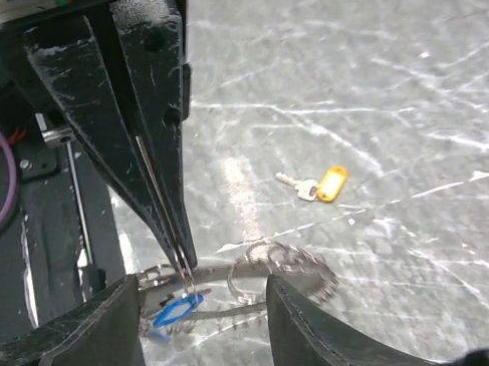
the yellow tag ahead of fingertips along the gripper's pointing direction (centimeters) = 25.5
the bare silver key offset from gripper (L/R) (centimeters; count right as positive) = 10.8
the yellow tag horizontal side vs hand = right
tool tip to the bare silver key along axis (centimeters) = 25.1
